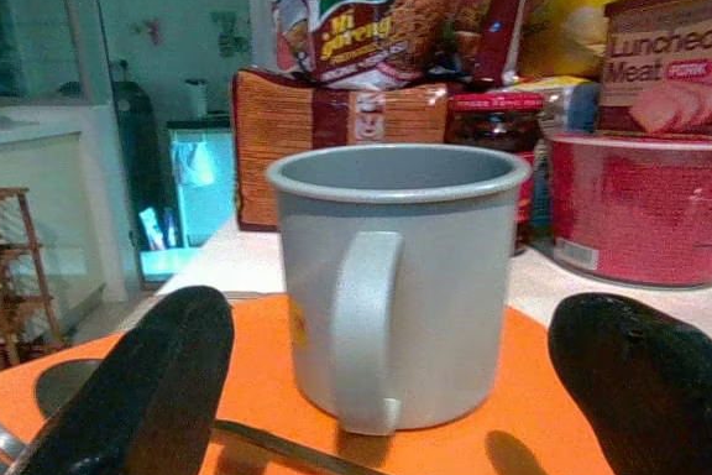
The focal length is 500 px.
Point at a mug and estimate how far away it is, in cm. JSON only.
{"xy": [398, 231], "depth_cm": 12.9}
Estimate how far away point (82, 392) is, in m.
0.064
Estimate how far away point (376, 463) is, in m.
0.141
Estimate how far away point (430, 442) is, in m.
0.148
